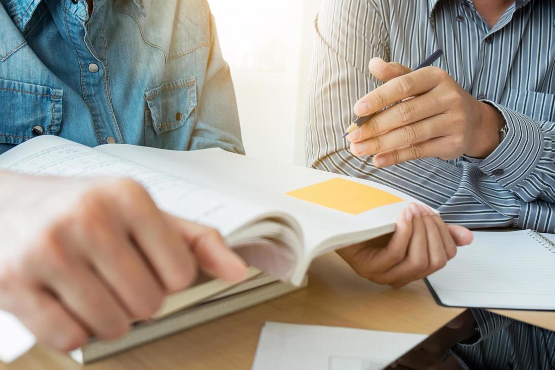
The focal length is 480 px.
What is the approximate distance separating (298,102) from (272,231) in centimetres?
228

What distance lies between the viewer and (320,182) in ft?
1.83

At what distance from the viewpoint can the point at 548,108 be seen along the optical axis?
3.51ft

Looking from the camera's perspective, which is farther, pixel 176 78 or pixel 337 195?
pixel 176 78

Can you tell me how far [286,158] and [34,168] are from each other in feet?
7.30

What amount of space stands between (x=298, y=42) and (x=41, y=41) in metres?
1.91

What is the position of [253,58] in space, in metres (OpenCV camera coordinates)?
(-0.13, -0.67, 2.58)

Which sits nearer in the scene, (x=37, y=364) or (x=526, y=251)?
(x=37, y=364)

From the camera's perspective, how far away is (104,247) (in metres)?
0.28

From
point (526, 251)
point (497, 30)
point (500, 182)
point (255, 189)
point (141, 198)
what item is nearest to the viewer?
point (141, 198)

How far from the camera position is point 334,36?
101 centimetres

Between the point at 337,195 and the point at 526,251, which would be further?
the point at 526,251

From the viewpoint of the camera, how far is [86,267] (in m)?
0.29

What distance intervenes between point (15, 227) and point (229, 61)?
2.36 metres

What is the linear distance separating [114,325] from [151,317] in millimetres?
25

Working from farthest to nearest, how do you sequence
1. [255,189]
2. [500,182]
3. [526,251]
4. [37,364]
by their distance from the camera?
1. [500,182]
2. [526,251]
3. [255,189]
4. [37,364]

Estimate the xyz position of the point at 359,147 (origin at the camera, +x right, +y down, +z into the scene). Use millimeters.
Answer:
(112, -51, 665)

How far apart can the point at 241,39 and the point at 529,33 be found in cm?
170

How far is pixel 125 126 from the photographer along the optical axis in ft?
2.76

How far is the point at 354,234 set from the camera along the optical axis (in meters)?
0.41

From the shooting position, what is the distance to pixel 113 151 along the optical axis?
1.92 feet

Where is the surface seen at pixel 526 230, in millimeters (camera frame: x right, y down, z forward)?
(399, 72, 768)

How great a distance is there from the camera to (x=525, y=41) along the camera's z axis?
107 centimetres
